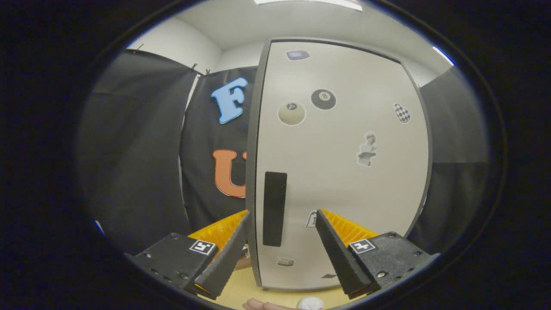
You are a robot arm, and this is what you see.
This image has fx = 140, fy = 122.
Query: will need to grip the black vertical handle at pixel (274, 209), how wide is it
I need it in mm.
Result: ~36 millimetres
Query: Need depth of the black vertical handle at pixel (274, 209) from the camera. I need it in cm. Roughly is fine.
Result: ~23 centimetres
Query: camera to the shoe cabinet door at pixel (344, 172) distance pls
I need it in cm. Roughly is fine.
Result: ~21 centimetres
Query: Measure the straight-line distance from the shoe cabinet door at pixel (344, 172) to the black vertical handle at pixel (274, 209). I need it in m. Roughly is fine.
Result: ~0.14 metres
